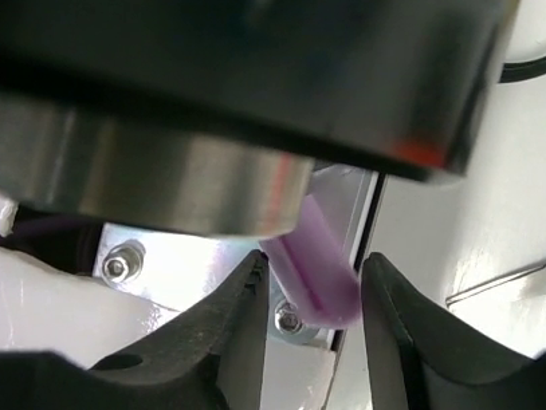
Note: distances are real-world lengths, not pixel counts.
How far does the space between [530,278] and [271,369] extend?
90 millimetres

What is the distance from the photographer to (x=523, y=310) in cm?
16.7

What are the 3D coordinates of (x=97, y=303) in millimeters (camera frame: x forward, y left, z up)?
(190, 61, -34)

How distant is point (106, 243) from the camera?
0.182 meters

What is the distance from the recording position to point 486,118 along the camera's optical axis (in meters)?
0.163

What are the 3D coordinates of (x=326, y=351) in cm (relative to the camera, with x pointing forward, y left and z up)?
(17.5, -1.8, -4.8)

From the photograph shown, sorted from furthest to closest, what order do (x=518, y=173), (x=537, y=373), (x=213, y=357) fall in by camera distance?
(x=518, y=173)
(x=213, y=357)
(x=537, y=373)

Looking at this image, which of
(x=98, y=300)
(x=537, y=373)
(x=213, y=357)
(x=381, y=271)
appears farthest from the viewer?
(x=98, y=300)

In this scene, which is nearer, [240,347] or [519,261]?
[240,347]

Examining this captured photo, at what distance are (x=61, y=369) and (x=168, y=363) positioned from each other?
0.040 meters

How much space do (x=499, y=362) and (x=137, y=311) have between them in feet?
0.467

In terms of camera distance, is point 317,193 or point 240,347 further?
point 317,193

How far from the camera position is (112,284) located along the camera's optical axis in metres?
0.185

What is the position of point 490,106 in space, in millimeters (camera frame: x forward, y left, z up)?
(162, -70, 32)

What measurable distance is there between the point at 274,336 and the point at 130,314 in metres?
0.051

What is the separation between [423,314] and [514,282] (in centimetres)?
8.8

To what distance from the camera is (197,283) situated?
0.179 m

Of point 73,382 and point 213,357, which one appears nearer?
point 73,382

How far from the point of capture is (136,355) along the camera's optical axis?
7.9 cm

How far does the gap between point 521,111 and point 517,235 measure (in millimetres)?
40

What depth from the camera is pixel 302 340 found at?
174 millimetres

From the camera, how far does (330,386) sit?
0.183m

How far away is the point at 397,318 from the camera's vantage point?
0.092 m
